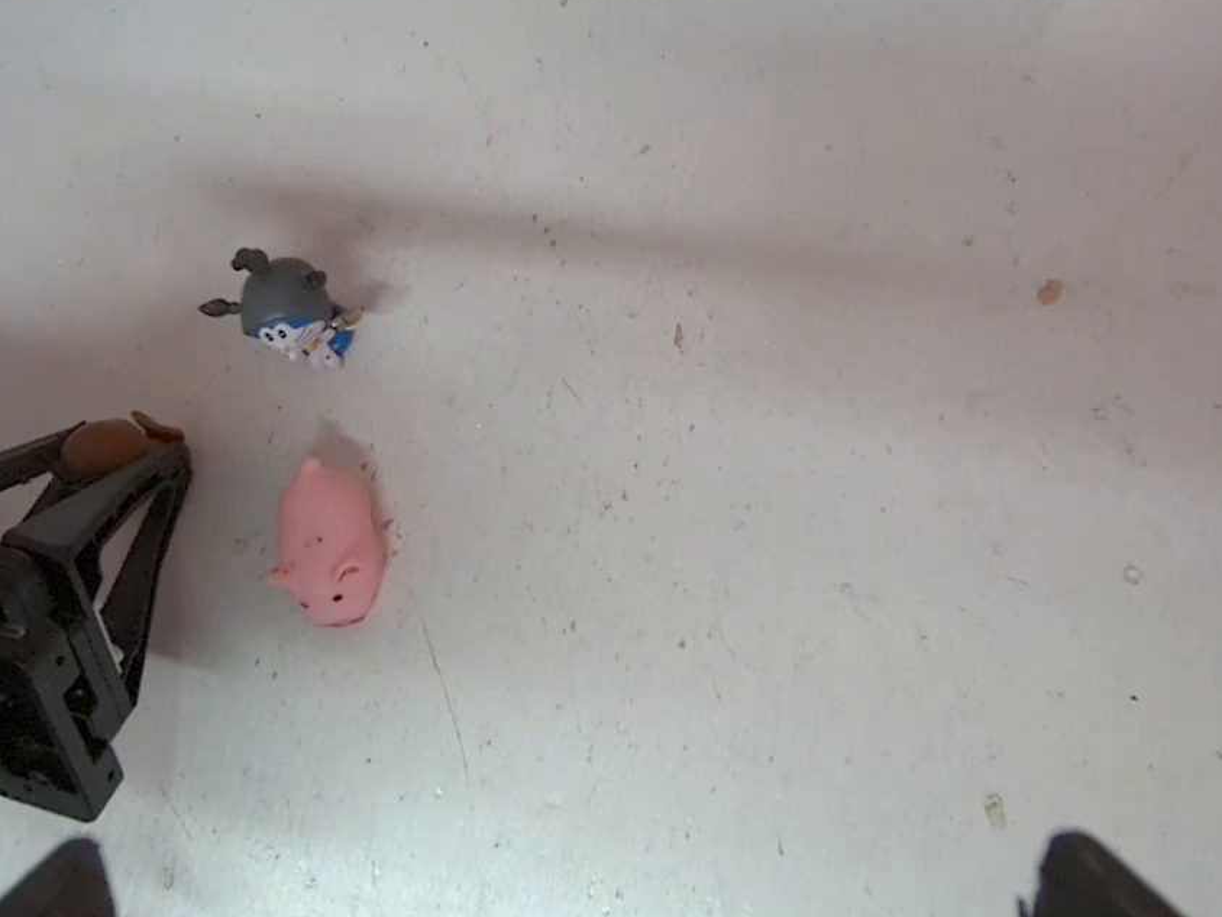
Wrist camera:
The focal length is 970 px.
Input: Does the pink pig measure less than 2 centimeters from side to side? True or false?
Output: False
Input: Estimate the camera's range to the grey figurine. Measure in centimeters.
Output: 31.5 centimeters
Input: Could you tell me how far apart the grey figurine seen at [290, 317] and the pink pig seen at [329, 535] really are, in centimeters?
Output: 6.6 centimeters
